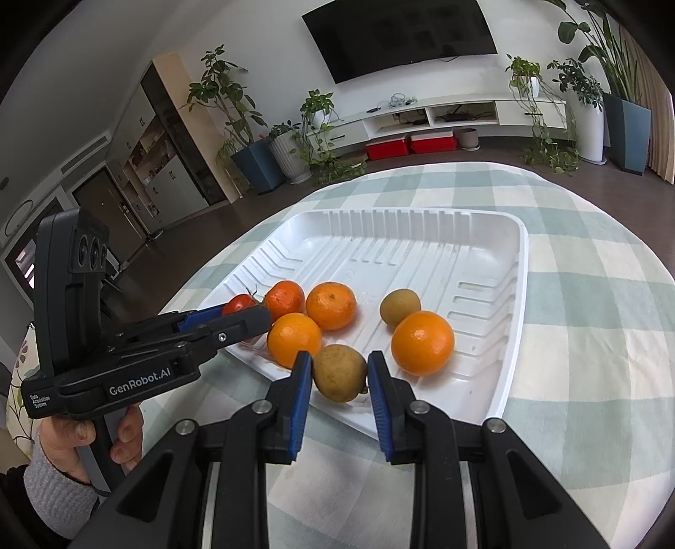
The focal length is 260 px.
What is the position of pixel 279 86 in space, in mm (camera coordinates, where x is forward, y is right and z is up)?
(1790, -541, 1910)

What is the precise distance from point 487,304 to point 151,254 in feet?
14.296

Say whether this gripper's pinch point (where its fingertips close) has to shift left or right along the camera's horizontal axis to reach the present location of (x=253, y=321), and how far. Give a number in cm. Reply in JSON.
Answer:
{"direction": "left", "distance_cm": 5.5}

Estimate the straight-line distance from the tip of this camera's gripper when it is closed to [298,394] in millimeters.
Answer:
43

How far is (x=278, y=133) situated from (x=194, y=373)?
2372 mm

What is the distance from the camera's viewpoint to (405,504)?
3.83 inches

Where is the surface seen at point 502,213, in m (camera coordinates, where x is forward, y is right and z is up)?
(0.182, 0.141, 0.067)

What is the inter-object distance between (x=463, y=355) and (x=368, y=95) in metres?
2.272

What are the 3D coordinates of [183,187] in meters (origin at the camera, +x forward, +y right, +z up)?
(2.962, -2.184, 1.486)

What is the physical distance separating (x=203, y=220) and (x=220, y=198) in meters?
0.361

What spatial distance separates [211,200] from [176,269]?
133.1 cm

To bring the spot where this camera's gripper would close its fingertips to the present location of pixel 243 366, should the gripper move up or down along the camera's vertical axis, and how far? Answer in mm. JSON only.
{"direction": "down", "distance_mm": 29}

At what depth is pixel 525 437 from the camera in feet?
0.312

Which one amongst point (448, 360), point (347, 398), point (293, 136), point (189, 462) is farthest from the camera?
point (293, 136)

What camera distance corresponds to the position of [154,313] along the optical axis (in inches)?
67.14

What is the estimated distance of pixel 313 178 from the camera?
2203 millimetres

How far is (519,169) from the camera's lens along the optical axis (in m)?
0.287

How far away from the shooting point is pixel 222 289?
268 millimetres

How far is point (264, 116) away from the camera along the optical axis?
81.44 inches

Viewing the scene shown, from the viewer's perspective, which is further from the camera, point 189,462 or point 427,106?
point 427,106

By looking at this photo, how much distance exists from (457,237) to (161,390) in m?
0.247

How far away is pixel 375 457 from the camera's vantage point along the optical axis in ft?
0.402

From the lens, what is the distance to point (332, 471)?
125 millimetres

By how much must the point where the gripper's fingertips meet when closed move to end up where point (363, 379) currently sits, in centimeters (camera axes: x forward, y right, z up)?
(-1.6, 1.0, -0.3)

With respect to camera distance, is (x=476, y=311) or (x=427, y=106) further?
(x=427, y=106)

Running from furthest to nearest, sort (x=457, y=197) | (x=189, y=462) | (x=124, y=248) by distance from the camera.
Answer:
(x=124, y=248), (x=457, y=197), (x=189, y=462)

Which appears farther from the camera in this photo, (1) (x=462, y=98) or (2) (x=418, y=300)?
(1) (x=462, y=98)
